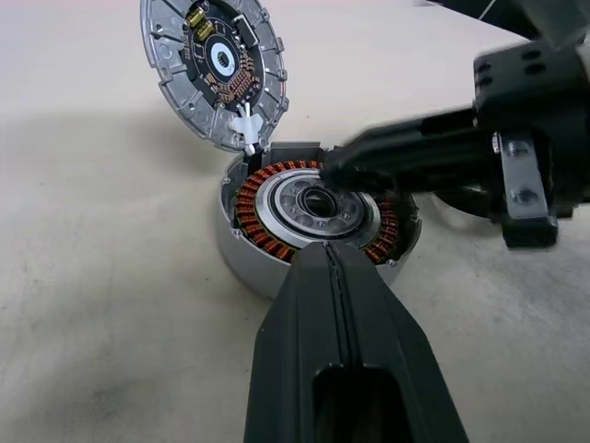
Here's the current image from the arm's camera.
Where along the depth axis is pixel (371, 301), counting from the camera (centimetres)? A rough figure will do.

7 cm

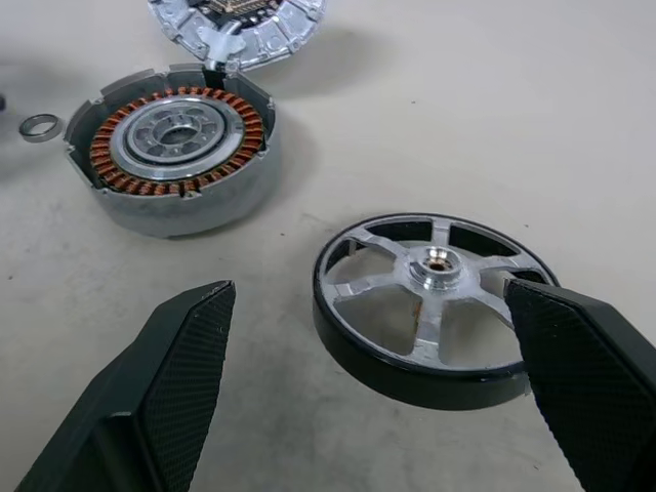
Where along the depth axis is pixel (310, 432), counting from the camera (centimetres)? A rough figure will do.

13 cm

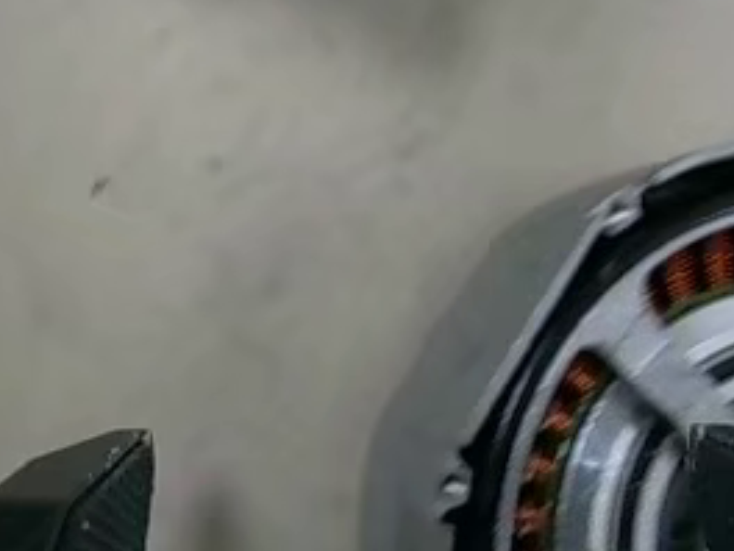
Where along the depth axis is pixel (415, 84), counting from the camera (centimetres)? A rough figure will do.

14 cm

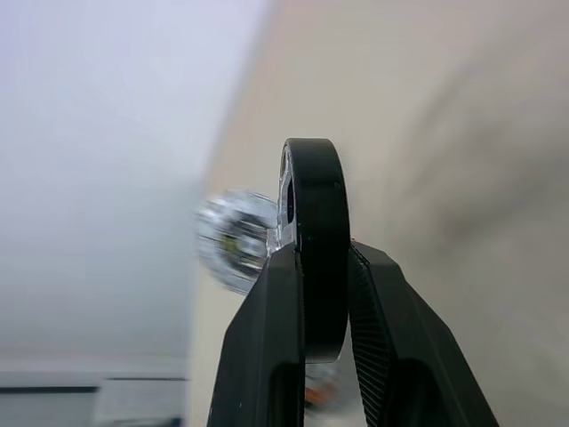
Where along the depth axis is pixel (298, 174), counting from the camera (centimetres)? A rough figure will do.

9 cm

